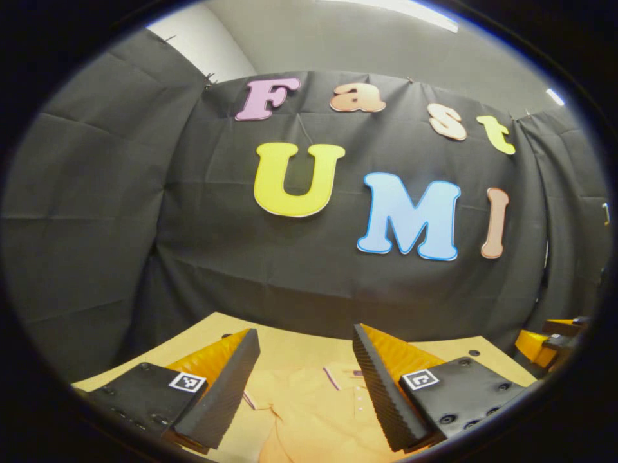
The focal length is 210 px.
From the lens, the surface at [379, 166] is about 29 in away.
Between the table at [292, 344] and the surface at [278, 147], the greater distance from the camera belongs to the surface at [278, 147].
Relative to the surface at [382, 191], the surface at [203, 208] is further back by 4 in.
